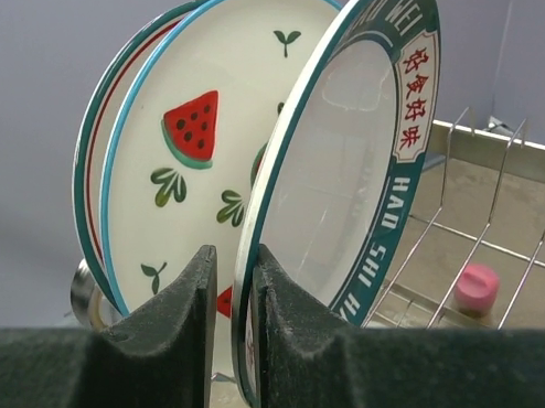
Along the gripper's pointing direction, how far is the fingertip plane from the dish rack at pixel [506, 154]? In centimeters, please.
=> 11.5cm
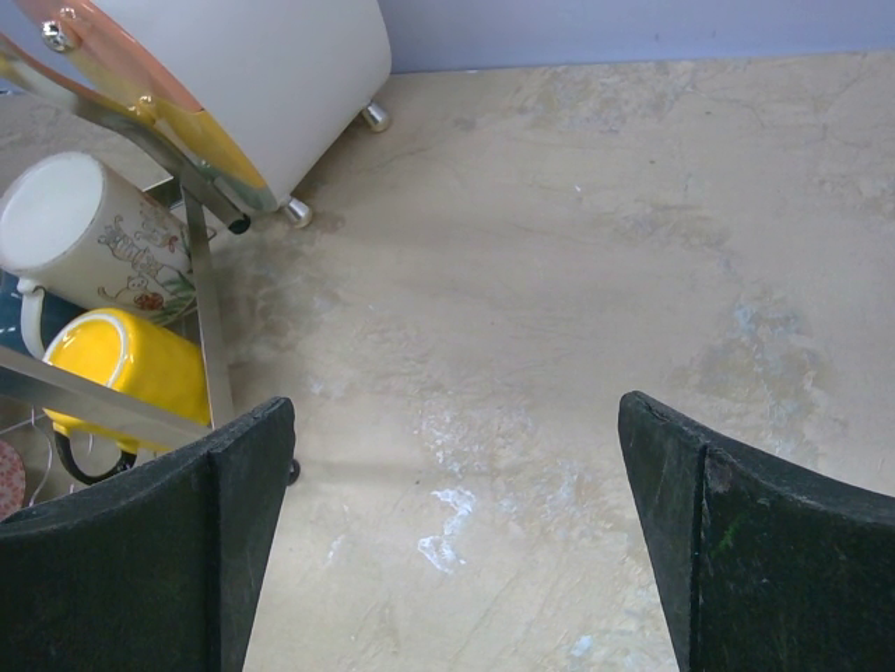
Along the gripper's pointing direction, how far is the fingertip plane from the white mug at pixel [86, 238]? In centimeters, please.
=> 20.5cm
